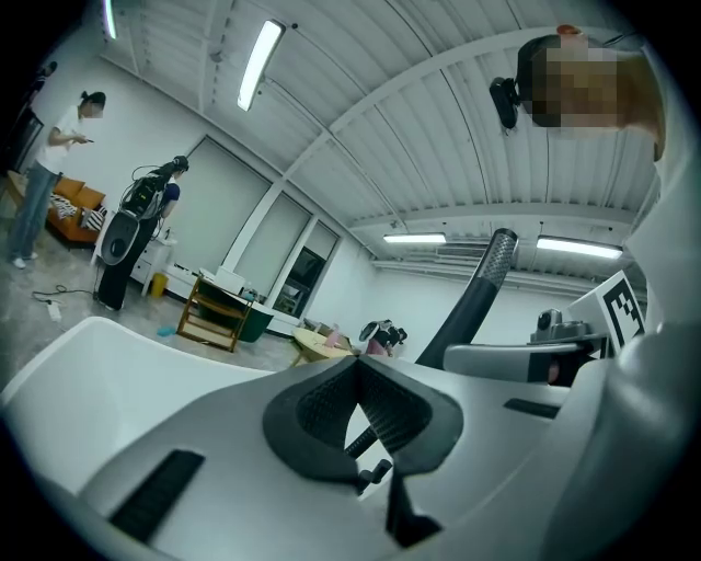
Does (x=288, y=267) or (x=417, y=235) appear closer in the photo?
(x=417, y=235)

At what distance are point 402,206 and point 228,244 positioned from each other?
287.2 centimetres

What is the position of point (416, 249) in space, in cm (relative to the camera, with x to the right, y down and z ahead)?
(138.7, -61.5, 337.5)

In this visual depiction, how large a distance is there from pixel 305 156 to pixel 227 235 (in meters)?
1.737

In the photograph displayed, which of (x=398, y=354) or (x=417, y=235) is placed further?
(x=398, y=354)

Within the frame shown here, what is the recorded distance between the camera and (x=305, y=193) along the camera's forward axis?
2.748 metres

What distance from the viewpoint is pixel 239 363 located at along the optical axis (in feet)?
4.837

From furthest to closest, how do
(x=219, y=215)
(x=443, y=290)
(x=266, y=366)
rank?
1. (x=443, y=290)
2. (x=219, y=215)
3. (x=266, y=366)

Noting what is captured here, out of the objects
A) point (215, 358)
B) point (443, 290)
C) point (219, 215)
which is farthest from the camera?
point (443, 290)

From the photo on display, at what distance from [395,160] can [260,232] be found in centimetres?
240.6

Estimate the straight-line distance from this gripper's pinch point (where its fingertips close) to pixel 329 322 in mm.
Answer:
3664

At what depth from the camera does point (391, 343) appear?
2898 mm

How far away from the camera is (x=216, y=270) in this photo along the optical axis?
2.250 meters

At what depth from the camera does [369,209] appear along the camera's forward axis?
2827 mm

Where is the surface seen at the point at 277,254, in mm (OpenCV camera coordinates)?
(-1371, -429, 2890)

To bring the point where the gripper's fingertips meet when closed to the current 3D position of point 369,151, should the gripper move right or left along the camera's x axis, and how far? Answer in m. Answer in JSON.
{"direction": "right", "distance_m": 0.205}

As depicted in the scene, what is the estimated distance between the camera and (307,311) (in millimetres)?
3275

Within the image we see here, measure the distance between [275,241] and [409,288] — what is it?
2953 mm

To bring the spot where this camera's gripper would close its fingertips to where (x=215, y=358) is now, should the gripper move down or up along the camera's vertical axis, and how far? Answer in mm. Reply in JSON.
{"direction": "down", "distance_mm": 751}

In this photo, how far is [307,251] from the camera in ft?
10.740

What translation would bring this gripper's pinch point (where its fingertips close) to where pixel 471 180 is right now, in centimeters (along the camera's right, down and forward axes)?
(131.0, -113.2, 132.1)

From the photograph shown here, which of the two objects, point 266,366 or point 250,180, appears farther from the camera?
point 250,180

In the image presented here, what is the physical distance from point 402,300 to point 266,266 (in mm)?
2877

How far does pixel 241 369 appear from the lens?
64.4 cm

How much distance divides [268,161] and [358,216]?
1901 mm

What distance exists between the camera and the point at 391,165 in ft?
5.818

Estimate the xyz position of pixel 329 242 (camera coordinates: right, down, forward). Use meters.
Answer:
(-0.504, -0.784, 3.599)
